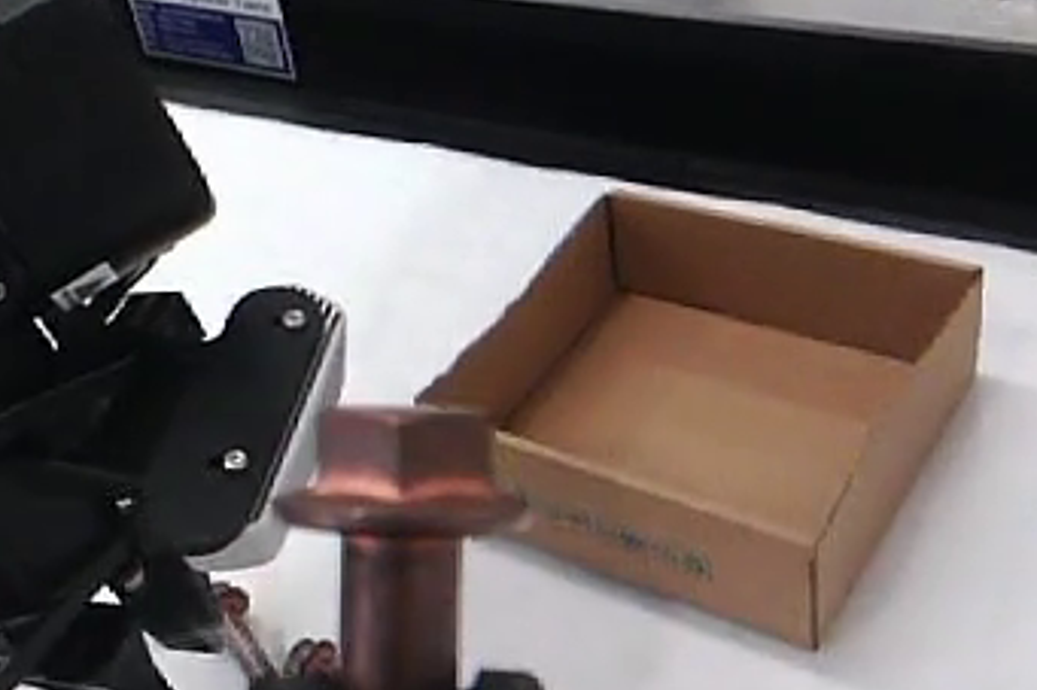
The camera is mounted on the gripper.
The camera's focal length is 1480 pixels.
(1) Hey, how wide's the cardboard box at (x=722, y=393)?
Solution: 6.3 inches
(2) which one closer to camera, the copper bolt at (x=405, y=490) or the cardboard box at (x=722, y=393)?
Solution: the copper bolt
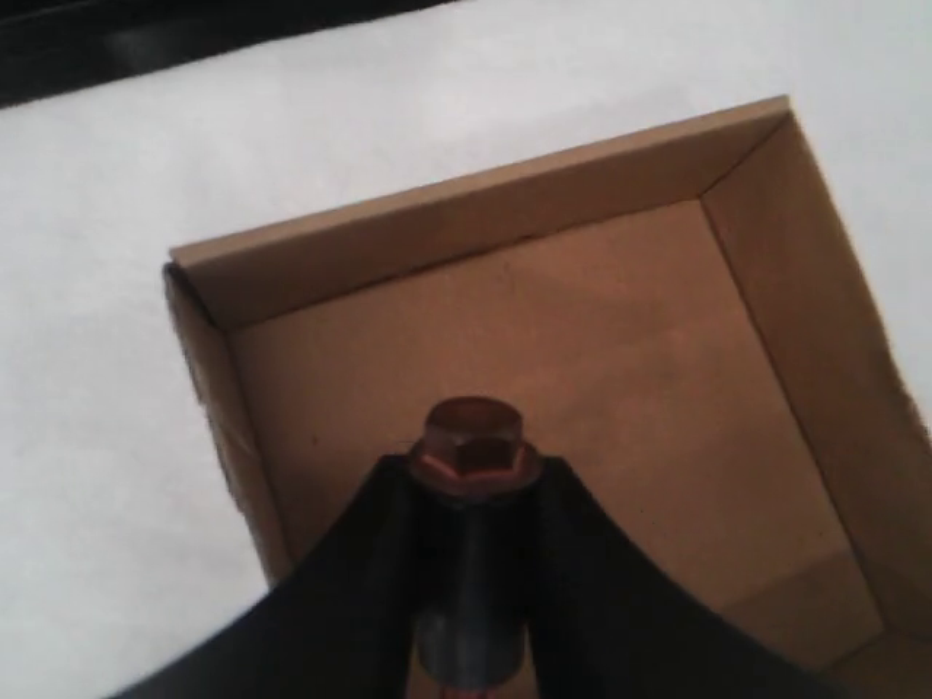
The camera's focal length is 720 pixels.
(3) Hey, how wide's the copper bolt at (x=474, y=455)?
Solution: 0.7 inches
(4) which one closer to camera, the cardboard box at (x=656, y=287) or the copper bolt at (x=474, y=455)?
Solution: the copper bolt
